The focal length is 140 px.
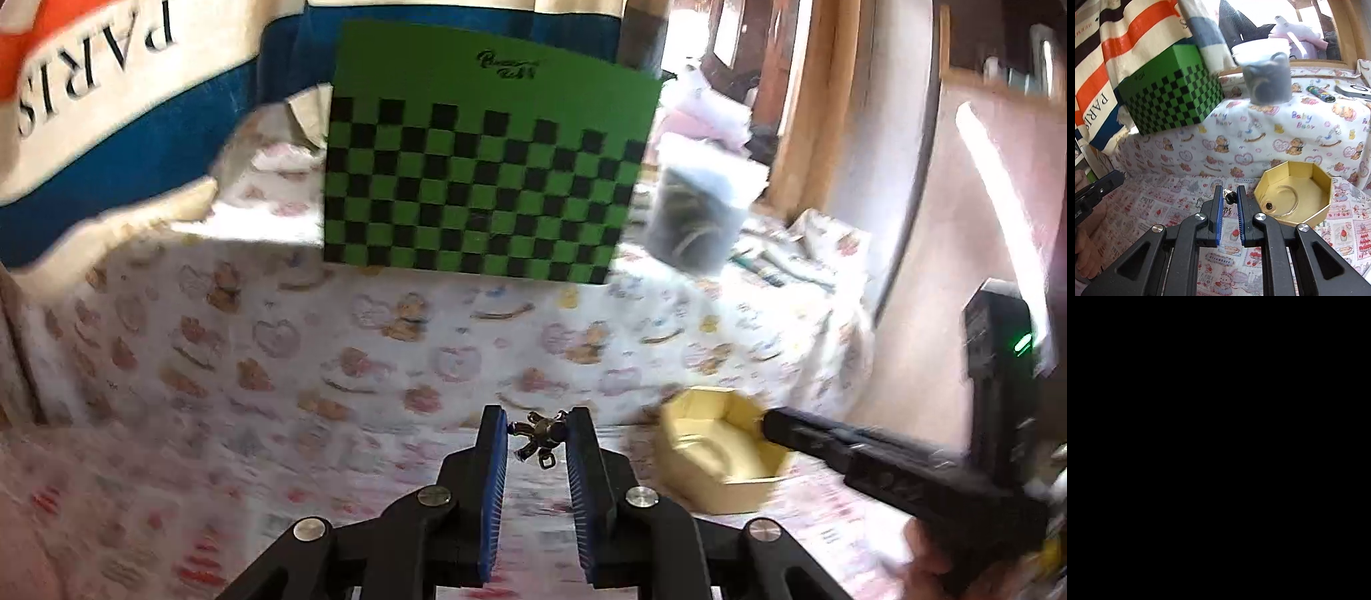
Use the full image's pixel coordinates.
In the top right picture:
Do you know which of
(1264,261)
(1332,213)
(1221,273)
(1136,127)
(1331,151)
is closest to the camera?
(1264,261)

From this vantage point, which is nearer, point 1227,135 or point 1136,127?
point 1227,135

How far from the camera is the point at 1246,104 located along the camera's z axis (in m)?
0.222

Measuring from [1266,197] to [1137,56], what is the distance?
468 millimetres

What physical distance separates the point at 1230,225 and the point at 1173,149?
0.205 meters

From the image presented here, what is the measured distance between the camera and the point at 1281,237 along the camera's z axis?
0.057 m

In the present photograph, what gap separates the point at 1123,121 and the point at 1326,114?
43.6cm

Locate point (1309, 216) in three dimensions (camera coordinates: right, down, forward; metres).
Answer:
(0.130, 0.104, 0.163)

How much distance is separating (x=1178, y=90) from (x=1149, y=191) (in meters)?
0.277

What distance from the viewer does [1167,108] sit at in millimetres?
218

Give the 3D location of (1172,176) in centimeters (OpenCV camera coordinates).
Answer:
(-13.9, 7.6, 35.9)

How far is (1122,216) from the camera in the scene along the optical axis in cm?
26.7

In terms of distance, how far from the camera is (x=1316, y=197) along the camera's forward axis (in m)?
0.184

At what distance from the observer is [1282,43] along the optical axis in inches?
5.69

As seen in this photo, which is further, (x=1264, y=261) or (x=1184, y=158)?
(x=1184, y=158)

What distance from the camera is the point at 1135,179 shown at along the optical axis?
0.412m

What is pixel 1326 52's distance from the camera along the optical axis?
0.246m
